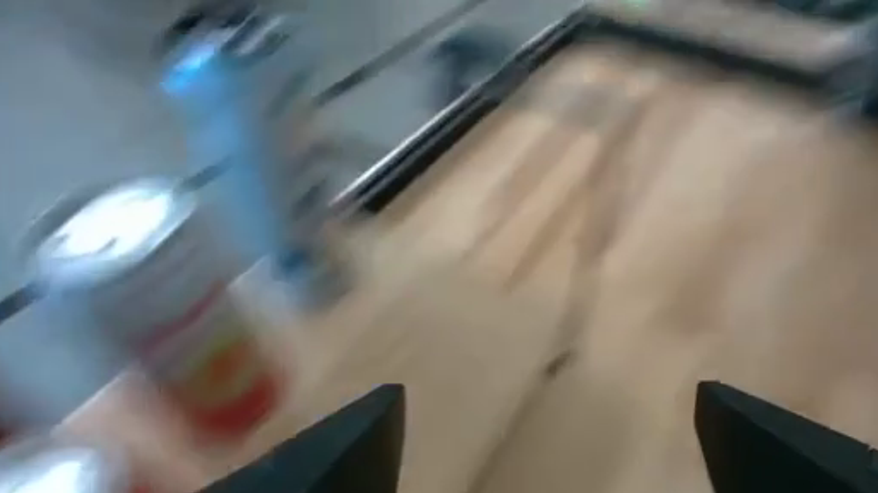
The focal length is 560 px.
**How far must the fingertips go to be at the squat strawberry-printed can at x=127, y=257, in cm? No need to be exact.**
Approximately 17 cm.

